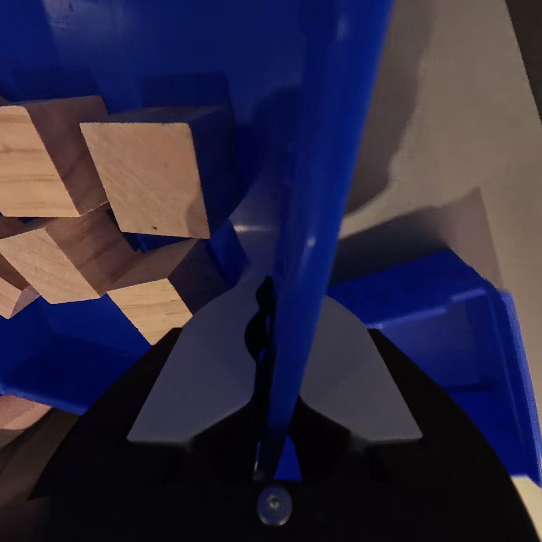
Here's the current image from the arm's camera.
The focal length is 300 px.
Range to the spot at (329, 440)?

65 mm

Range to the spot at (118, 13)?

117 mm

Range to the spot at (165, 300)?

139 mm

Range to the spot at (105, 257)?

150 mm

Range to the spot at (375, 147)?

248 mm

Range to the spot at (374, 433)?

62 mm

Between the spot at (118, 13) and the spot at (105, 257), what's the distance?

95 mm

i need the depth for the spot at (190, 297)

142 mm

